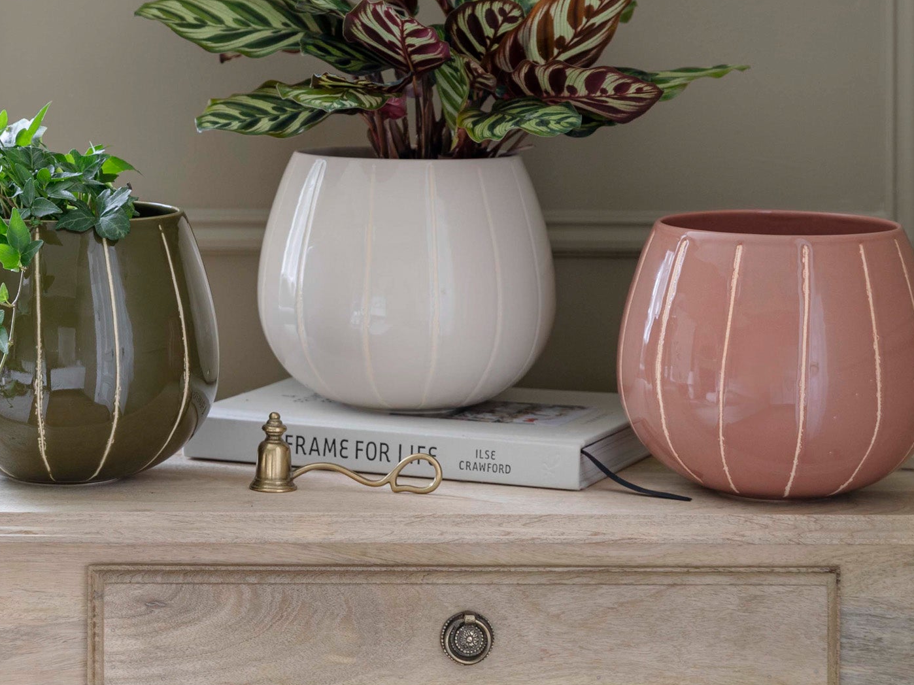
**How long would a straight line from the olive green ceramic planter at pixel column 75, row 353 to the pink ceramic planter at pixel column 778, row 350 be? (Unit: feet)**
About 1.4 feet

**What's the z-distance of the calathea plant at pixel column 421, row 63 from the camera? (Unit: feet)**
About 4.4 feet

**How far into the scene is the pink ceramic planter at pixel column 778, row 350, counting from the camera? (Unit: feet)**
About 4.1 feet

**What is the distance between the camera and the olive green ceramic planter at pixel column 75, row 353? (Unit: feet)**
About 4.1 feet

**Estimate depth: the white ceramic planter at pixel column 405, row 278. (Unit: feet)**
About 4.5 feet

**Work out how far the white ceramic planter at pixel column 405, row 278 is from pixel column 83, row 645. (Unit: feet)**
About 1.1 feet

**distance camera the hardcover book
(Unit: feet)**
About 4.4 feet

